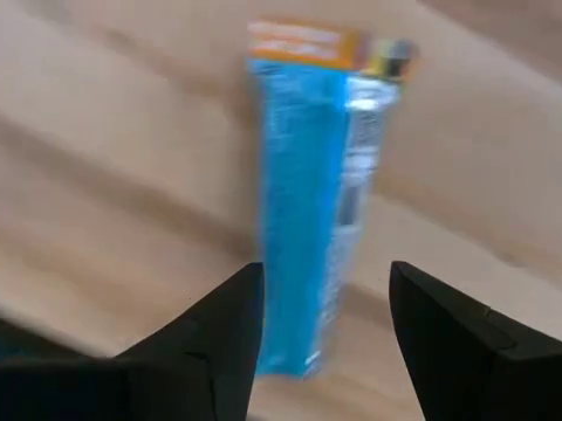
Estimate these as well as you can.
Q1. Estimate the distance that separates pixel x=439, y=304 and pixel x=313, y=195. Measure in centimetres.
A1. Approximately 4.9 cm.

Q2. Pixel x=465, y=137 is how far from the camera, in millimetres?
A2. Looks like 115 mm.

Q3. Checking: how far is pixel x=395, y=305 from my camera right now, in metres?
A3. The camera is 0.096 m from pixel x=395, y=305.

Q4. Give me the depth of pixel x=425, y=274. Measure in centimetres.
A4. Estimated at 9.3 cm.

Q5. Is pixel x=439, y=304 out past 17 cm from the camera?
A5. no

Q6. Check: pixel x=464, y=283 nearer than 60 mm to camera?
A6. no

